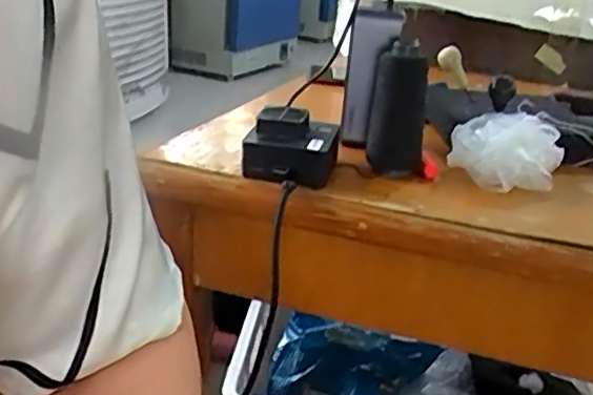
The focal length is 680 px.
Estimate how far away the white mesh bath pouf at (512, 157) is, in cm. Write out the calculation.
Endpoints: (446, 156), (564, 156)
True size ≈ 10.7 cm
Apparent size = 564 − 446 = 118 px
Distance = focal length × true size ÷ apparent size = 680 × 10.7 ÷ 118 = 61.7 cm
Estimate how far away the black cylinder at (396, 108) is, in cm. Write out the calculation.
Endpoints: (402, 40), (391, 176)
True size ≈ 11.7 cm
Apparent size = √((402 − 391)² + (176 − 40)²) = 136 px
Distance = focal length × true size ÷ apparent size = 680 × 11.7 ÷ 136 = 58.5 cm
